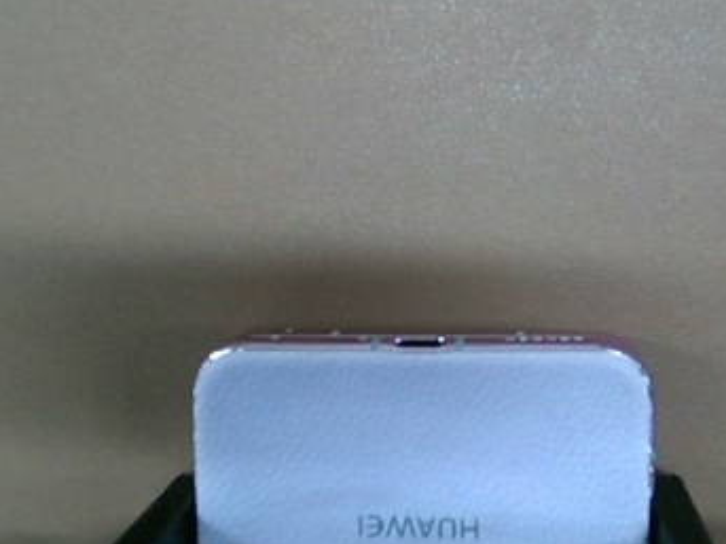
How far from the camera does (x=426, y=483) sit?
0.131 meters

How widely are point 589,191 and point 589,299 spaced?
0.019 m

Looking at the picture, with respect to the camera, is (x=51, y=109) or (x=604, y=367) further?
(x=51, y=109)

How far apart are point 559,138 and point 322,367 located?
0.057 m

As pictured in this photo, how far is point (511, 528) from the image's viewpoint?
0.130m

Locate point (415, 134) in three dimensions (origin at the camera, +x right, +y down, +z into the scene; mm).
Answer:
(9, -24, 143)

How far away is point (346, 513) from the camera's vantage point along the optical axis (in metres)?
0.133

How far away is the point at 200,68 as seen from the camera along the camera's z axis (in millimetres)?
144

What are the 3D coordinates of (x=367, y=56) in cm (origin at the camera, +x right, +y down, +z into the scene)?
(0.1, -3.8, 14.2)

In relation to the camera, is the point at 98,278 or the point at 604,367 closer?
the point at 604,367

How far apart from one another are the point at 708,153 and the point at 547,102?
0.031 metres

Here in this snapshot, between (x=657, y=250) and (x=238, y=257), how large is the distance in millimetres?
74

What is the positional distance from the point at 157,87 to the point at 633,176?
0.085 metres

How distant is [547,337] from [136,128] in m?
0.079

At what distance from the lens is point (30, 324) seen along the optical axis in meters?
0.153

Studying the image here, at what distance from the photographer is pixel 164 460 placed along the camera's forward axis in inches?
6.08

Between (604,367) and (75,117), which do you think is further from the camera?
(75,117)

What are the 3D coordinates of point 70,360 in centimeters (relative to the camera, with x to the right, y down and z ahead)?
(-5.0, 1.5, 15.3)

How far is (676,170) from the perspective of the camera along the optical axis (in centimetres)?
14.0

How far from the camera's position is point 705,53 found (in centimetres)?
13.7

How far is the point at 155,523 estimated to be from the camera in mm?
142
